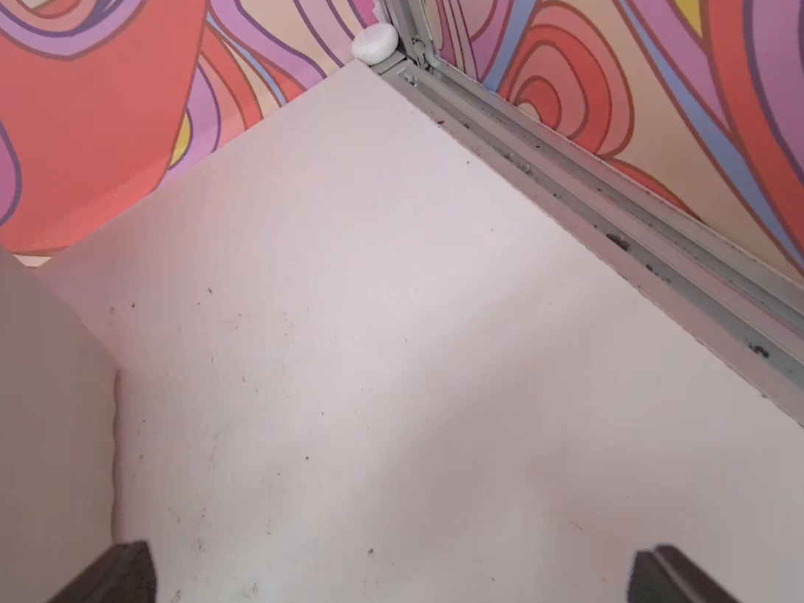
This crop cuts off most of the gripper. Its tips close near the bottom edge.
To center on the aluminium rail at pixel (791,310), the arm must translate right.
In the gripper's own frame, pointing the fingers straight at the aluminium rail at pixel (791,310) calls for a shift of 191 millimeters right and 29 millimeters down.
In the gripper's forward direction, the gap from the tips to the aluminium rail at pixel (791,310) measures 154 millimeters.
